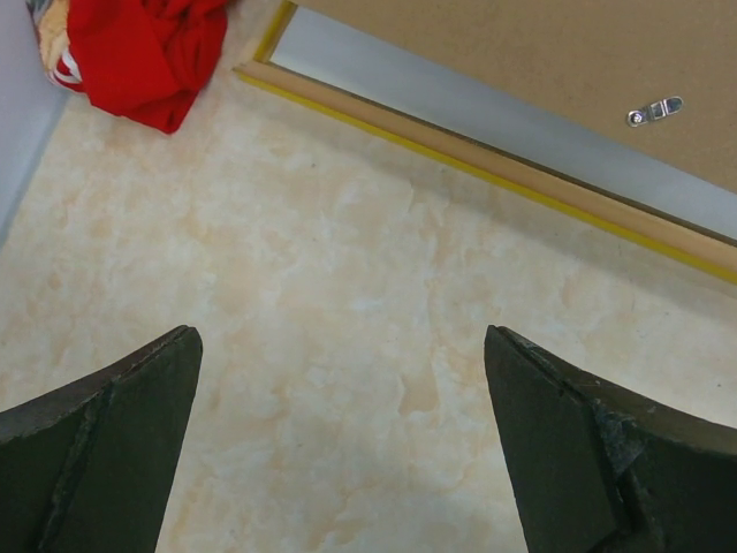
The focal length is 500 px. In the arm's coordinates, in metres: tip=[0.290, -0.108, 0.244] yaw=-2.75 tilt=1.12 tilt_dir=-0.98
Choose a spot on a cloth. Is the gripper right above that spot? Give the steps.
Cloth: at (134, 51)
Spot straight below the gripper: (460, 365)
Error right in the picture ≈ -0.245 m
Error up in the picture ≈ 0.263 m
Picture right, in the arm's axes = (cos(yaw), sin(yaw)) = (cos(-2.75), sin(-2.75)) = (-0.924, -0.382)
Picture up, in the arm's axes = (-sin(yaw), cos(yaw)) = (0.382, -0.924)
Move = error right * picture right + error up * picture up = -0.245 * (-0.924, -0.382) + 0.263 * (0.382, -0.924) = (0.327, -0.149) m
New position = tip + move = (0.290, -0.108) + (0.327, -0.149) = (0.617, -0.257) m
Length of the move = sqrt(0.327^2 + (-0.149)^2) = 0.359 m
Lined up (within 0.02 m)? 0.359 >= 0.02, so no
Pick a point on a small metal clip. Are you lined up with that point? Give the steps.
Small metal clip: at (663, 108)
Spot straight below the gripper: (460, 365)
Error right in the picture ≈ 0.120 m
Error up in the picture ≈ 0.116 m
Picture right, in the arm's axes = (cos(yaw), sin(yaw)) = (cos(-2.75), sin(-2.75)) = (-0.924, -0.382)
Picture up, in the arm's axes = (-sin(yaw), cos(yaw)) = (0.382, -0.924)
Move = error right * picture right + error up * picture up = 0.120 * (-0.924, -0.382) + 0.116 * (0.382, -0.924) = (-0.067, -0.153) m
New position = tip + move = (0.290, -0.108) + (-0.067, -0.153) = (0.223, -0.261) m
Length of the move = sqrt((-0.067)^2 + (-0.153)^2) = 0.167 m
Lined up (within 0.02 m)? 0.167 >= 0.02, so no
